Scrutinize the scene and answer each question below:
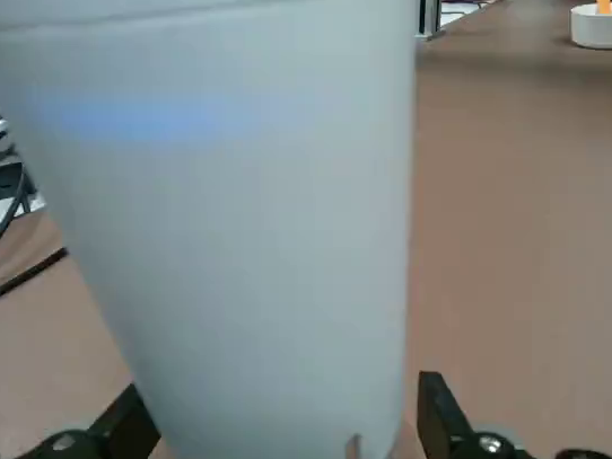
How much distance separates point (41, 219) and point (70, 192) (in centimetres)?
34.6

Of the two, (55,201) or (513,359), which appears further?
(513,359)

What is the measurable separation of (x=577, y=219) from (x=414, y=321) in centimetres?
14.8

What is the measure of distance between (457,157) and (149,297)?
13.80 inches

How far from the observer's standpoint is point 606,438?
163 mm

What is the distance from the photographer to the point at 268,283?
76 mm

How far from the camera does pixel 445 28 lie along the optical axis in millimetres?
874

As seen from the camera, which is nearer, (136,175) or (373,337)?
(136,175)

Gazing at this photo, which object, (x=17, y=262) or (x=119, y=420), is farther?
(x=17, y=262)

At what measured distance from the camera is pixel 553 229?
0.912 ft

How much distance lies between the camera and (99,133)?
61mm

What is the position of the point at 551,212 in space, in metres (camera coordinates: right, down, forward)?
(0.168, -0.012, 0.294)

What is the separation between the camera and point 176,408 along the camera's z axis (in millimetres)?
97

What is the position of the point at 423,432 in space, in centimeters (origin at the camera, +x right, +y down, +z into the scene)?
(3.5, 6.0, 12.6)

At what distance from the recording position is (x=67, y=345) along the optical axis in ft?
0.776

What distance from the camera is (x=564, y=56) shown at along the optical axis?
61.4cm

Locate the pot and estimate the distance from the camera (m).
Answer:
(225, 218), 0.068 m

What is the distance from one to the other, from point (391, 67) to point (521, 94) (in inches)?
19.99
